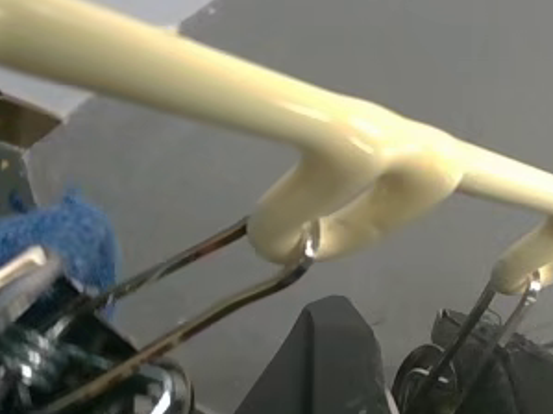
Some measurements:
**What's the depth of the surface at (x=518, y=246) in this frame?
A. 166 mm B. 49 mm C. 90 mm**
C

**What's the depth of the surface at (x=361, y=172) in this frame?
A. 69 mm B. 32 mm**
A

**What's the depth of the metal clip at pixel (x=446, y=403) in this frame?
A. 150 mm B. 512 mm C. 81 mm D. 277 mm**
C

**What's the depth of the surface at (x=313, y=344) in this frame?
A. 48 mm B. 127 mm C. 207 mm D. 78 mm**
D

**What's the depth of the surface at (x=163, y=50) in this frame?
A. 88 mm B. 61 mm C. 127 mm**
B

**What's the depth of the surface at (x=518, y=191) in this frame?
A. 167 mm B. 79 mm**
B

